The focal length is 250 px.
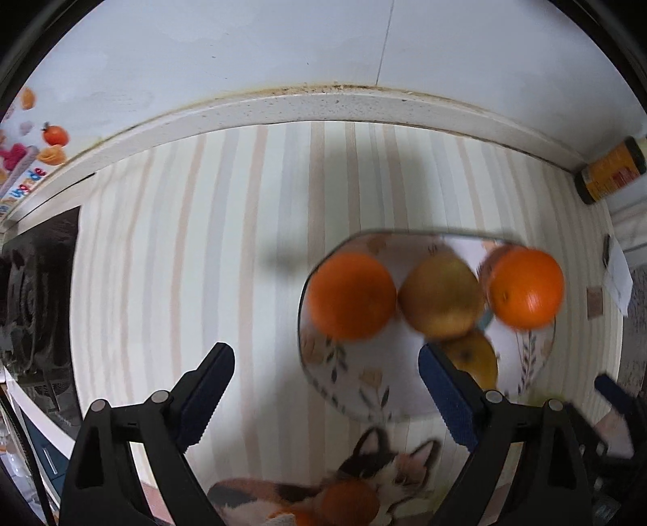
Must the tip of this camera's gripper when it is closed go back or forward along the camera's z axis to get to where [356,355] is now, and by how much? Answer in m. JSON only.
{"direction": "forward", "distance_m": 0.071}

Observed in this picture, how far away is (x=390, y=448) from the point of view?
0.195 m

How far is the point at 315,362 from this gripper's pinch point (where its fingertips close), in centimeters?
6.5

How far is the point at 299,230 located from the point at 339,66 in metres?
0.171

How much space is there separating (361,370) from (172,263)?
0.694ft

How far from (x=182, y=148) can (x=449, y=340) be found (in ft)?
1.146

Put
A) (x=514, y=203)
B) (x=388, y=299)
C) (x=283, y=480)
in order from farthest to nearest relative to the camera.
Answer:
1. (x=514, y=203)
2. (x=283, y=480)
3. (x=388, y=299)

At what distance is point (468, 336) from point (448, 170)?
182mm

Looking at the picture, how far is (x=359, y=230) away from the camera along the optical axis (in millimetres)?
226

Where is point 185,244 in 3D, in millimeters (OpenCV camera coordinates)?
(-144, -31, 225)

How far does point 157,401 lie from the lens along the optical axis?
0.061 meters

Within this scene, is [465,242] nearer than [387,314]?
No

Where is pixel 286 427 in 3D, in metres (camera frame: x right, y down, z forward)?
(-0.036, 0.143, 0.200)

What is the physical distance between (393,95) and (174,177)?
0.859 feet

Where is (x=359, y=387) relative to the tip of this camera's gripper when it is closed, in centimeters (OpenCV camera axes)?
(2.9, 6.0, 6.2)

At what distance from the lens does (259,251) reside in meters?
0.223

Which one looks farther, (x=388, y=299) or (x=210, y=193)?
(x=210, y=193)

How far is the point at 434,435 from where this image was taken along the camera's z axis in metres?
0.196

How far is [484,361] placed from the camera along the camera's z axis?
0.145 meters

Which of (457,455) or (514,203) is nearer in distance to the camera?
(457,455)

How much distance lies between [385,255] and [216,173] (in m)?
0.196

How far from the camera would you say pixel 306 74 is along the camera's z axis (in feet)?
0.616

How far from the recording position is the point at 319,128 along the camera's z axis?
0.242 m

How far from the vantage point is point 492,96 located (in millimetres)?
179

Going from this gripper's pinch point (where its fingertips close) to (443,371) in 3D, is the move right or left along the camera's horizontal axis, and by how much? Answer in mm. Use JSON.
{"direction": "right", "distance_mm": 47}

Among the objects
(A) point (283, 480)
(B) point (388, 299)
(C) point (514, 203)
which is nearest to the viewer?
(B) point (388, 299)

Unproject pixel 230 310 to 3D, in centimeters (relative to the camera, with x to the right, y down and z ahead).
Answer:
(-8.7, 3.3, 21.6)
